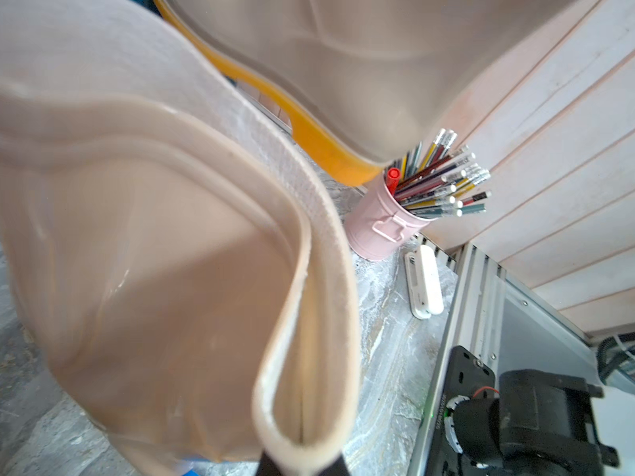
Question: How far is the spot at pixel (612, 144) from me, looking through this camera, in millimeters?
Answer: Approx. 376 mm

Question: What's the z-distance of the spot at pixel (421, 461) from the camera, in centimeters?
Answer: Approx. 31.1 cm

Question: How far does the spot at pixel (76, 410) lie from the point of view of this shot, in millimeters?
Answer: Approx. 213 mm

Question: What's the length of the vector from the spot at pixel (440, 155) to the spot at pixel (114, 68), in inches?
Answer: Approx. 14.7 in

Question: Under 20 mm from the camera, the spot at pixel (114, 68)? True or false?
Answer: False

